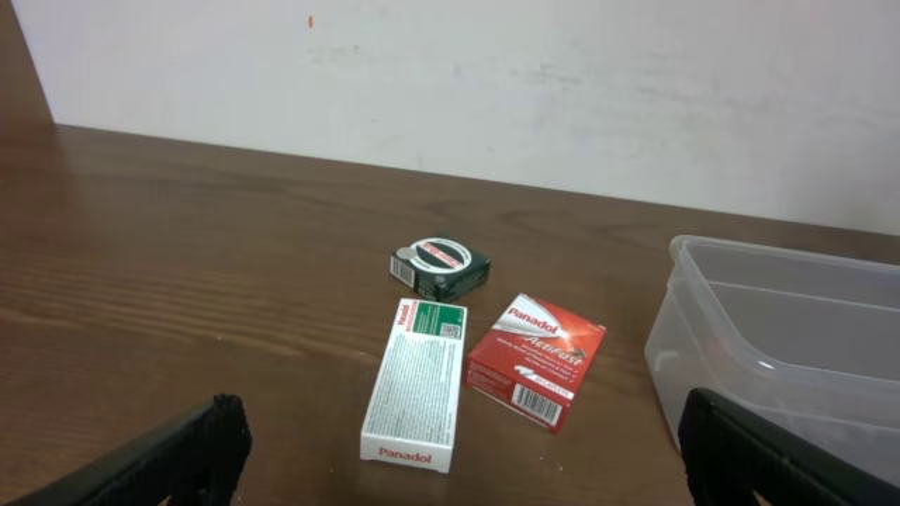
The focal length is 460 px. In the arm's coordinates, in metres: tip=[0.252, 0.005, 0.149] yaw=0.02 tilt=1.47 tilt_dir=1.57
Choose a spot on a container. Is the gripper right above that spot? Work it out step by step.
Container: at (776, 332)
Going straight down, the gripper lands: below the image
Gap right in the image ~ 0.273 m
Gap up in the image ~ 0.205 m
Image right, in the arm's axes = (cos(yaw), sin(yaw)) = (cos(0.02), sin(0.02)) = (1.000, 0.020)
Image up, in the arm's axes = (-sin(yaw), cos(yaw)) = (-0.020, 1.000)
Move = gap right * image right + gap up * image up = 0.273 * (1.000, 0.020) + 0.205 * (-0.020, 1.000) = (0.269, 0.210) m
New position = tip + move = (0.252, 0.005) + (0.269, 0.210) = (0.521, 0.215) m
Distance to move = sqrt(0.269**2 + 0.210**2) = 0.341 m
Lined up (within 0.02 m)? 0.341 >= 0.02, so no
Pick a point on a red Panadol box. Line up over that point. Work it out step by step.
Red Panadol box: at (532, 356)
Going straight down, the gripper lands: below the image
Gap right in the image ~ 0.071 m
Gap up in the image ~ 0.157 m
Image right, in the arm's axes = (cos(yaw), sin(yaw)) = (cos(0.02), sin(0.02)) = (1.000, 0.020)
Image up, in the arm's axes = (-sin(yaw), cos(yaw)) = (-0.020, 1.000)
Move = gap right * image right + gap up * image up = 0.071 * (1.000, 0.020) + 0.157 * (-0.020, 1.000) = (0.068, 0.158) m
New position = tip + move = (0.252, 0.005) + (0.068, 0.158) = (0.320, 0.163) m
Distance to move = sqrt(0.068**2 + 0.158**2) = 0.172 m
Lined up before the move (within 0.02 m)? 0.172 >= 0.02, so no
